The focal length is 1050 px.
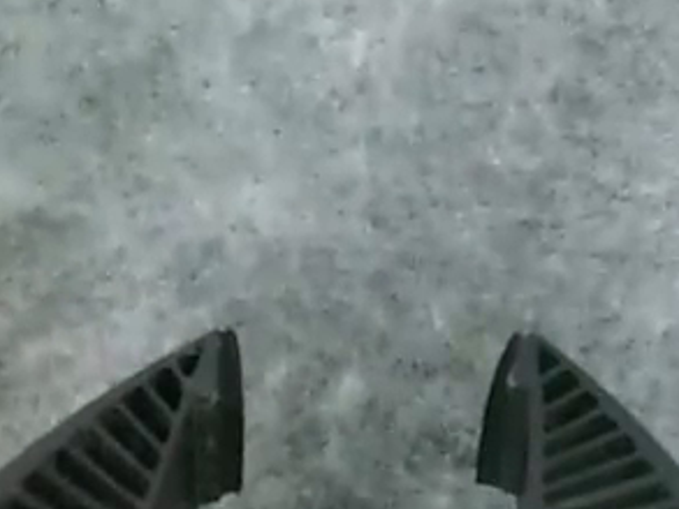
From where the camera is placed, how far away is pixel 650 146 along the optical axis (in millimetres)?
152

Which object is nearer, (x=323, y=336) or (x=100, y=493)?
(x=100, y=493)

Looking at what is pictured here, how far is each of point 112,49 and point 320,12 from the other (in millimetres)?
31

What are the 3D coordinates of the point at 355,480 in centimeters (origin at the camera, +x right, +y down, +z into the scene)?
(0.2, 2.9, 14.0)

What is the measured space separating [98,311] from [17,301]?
1.1 cm

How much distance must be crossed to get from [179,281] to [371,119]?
0.036 metres

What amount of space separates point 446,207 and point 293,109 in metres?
0.026

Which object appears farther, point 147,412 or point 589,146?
point 589,146

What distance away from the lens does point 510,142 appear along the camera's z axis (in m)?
0.151

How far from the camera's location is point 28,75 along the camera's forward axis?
149mm

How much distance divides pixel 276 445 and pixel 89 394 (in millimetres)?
26

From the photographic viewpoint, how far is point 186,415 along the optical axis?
11.6 cm

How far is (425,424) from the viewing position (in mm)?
141

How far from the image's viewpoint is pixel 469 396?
14.3 cm

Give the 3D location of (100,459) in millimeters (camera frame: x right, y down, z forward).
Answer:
(-25, 21, 109)

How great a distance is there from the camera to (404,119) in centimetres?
15.1

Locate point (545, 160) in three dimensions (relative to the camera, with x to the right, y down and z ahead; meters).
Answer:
(0.029, -0.013, 0.150)

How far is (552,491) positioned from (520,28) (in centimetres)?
7.6

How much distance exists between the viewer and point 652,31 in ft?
0.512

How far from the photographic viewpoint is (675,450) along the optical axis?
143 mm
